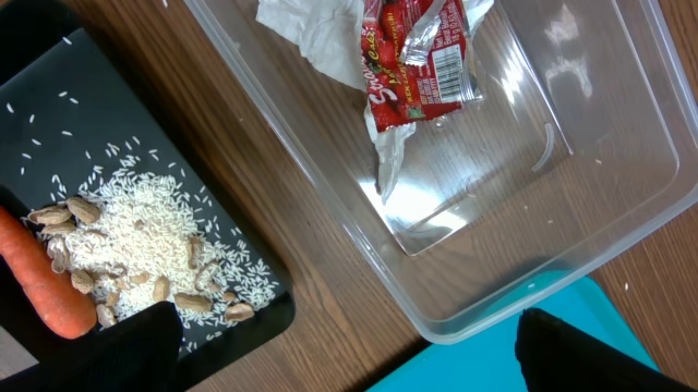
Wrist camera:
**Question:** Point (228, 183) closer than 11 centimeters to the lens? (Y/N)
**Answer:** N

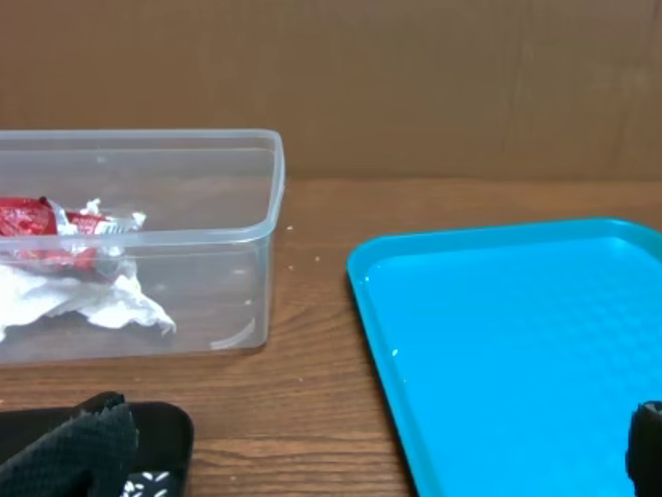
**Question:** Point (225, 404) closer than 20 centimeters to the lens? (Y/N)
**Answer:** N

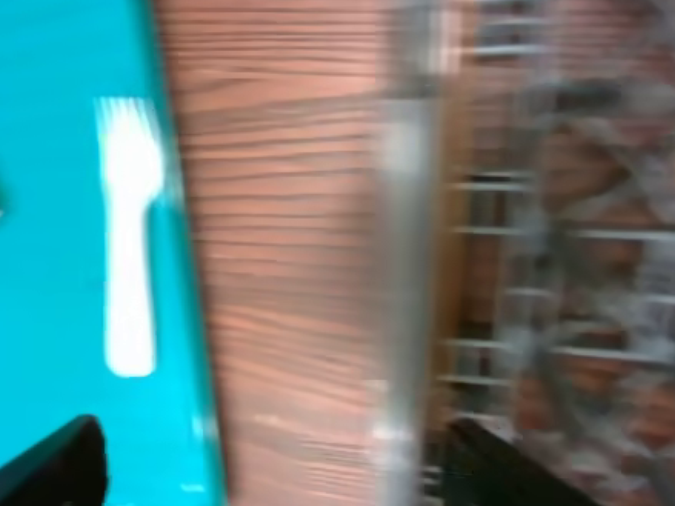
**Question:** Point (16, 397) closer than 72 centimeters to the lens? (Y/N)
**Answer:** Y

